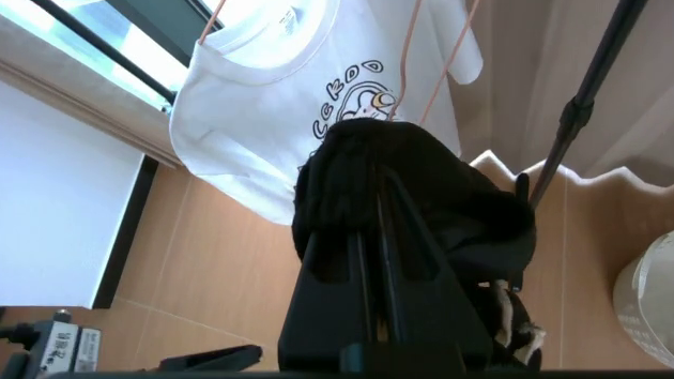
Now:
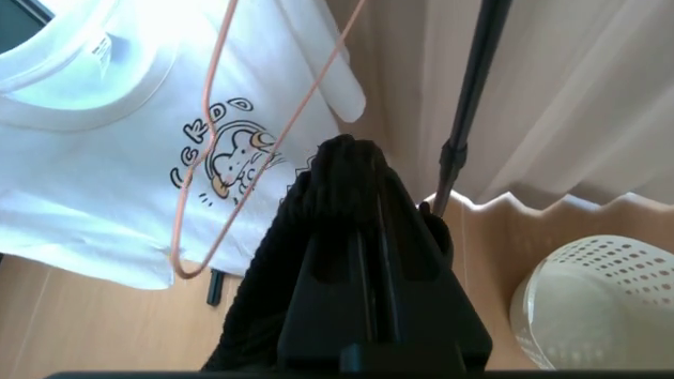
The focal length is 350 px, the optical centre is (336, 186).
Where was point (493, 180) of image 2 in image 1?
[607, 153]
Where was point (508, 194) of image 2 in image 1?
[623, 169]
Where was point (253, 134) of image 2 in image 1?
[375, 94]
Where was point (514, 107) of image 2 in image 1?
[645, 70]
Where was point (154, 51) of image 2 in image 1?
[320, 20]
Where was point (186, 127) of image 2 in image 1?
[328, 86]
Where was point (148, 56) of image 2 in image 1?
[314, 24]
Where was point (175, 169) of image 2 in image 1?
[317, 122]
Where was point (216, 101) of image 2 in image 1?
[353, 63]
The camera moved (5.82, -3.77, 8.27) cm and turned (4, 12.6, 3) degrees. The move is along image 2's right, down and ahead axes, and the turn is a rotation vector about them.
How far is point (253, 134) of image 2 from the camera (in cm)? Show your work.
Match in image 1: (375, 94)
Lens distortion: small
With the camera's turn undone = (375, 94) rotated by (-4, -12.6, -3) degrees = (294, 120)
Parallax in x = 294 - 253 = 41 px
Pixels from centre = 294 - 336 = -42 px
Depth = (focal length · move right - pixels from centre · move ahead) / parallax = (350 · 5.82 - (-42) · 8.27) / 41 = (2037 - (-347.34)) / 41 = 2384.34 / 41 = 58.2 cm
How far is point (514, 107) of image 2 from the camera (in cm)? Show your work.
Match in image 1: (645, 70)
Lens distortion: small
With the camera's turn undone = (645, 70) rotated by (-4, -12.6, -3) degrees = (520, 99)
Parallax in y = 99 - 107 = -8 px, too small to triangulate
Estimated depth ≈ 70.5 cm
